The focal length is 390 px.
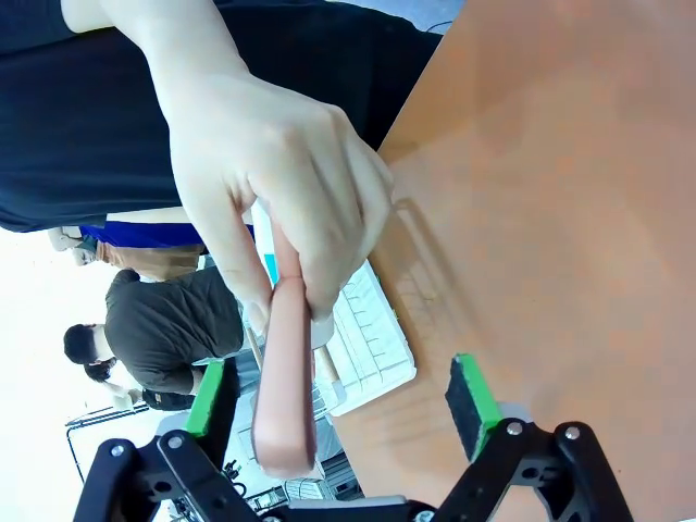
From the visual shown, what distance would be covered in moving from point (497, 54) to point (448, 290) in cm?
29.5

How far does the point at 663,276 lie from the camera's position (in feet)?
0.82

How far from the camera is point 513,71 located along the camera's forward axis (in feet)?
1.11

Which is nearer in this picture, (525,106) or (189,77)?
(189,77)

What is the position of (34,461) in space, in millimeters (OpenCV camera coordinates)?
(-3295, 2026, 2776)

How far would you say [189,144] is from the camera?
0.644 feet

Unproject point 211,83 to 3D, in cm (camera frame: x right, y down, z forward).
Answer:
(-8.0, -10.7, 20.2)

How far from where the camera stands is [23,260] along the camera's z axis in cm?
348.2

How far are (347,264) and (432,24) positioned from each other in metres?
1.50

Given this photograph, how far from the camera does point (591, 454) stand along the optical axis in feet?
0.27

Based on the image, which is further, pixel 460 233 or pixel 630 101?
pixel 460 233

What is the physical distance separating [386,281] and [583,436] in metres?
0.54

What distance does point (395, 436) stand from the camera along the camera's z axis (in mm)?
696

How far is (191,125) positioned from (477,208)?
1.077ft

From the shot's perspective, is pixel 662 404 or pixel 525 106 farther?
pixel 525 106

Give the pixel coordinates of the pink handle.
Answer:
(285, 371)

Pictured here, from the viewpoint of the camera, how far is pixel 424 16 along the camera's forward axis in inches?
52.58

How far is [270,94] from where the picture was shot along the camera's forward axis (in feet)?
0.66
